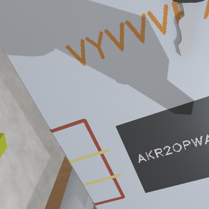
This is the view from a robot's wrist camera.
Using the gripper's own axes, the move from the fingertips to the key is 4 centimetres to the right, 6 centimetres up and 2 centimetres forward.
